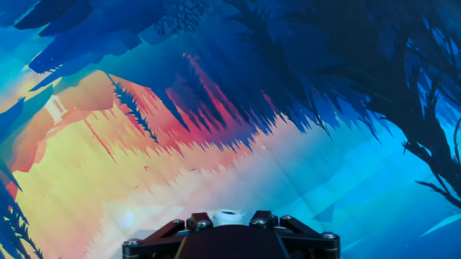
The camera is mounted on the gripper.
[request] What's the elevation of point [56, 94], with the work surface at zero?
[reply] around 0 millimeters
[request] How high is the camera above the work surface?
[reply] around 433 millimeters
